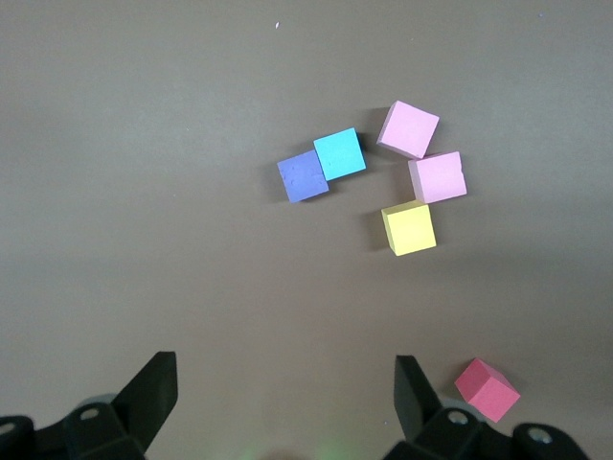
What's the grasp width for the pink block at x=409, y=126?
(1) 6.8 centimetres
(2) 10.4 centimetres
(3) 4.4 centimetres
1
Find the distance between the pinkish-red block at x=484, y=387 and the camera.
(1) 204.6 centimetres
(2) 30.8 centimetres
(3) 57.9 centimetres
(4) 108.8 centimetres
3
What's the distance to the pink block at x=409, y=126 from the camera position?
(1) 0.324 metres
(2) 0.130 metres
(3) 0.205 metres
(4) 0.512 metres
4
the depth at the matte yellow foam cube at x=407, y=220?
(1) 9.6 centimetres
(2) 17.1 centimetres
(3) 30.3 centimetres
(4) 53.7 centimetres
4
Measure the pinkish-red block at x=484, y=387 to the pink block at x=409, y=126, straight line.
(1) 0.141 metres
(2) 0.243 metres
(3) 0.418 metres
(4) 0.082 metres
3
